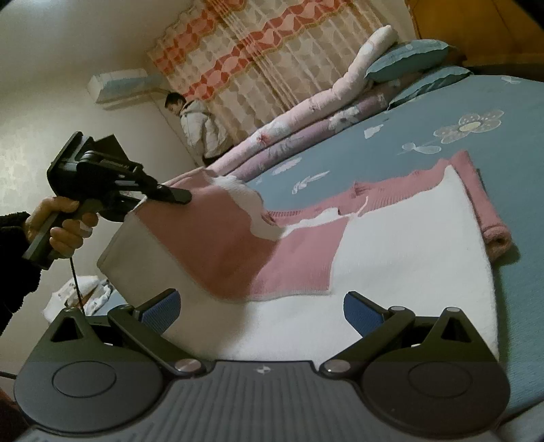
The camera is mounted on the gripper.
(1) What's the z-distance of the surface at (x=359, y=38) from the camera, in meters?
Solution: 1.743 m
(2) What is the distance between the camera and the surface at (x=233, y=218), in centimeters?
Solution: 32.6 cm
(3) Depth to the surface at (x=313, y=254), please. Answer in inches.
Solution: 10.4 in
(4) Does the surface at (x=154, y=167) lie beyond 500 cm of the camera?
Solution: no
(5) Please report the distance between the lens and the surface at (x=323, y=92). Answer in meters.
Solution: 1.015 m
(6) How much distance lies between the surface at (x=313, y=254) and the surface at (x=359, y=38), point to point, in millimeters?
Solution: 2530 mm
